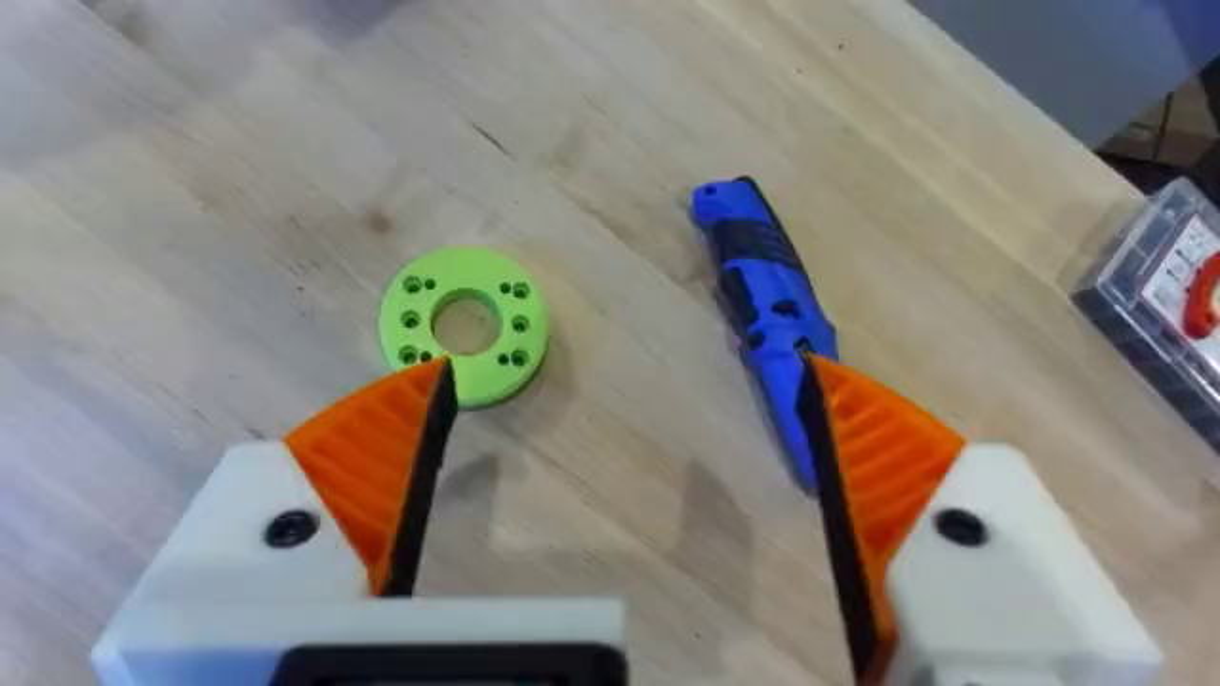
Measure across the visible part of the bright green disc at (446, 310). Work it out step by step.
Real size: about 9.1 cm
Endpoints: (393, 280), (541, 364)
Size in the image = sqrt((541 - 393)^2 + (364 - 280)^2) = 170 px
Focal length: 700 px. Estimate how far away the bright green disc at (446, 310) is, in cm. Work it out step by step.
Distance = focal length * real size / size in the image = 700 * 9.1 / 170 = 37.5 cm
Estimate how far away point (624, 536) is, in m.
0.388
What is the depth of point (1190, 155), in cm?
168.7
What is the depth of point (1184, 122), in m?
1.707
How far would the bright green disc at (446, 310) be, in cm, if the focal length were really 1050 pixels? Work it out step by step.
Distance = focal length * real size / size in the image = 1050 * 9.1 / 170 = 56.2 cm
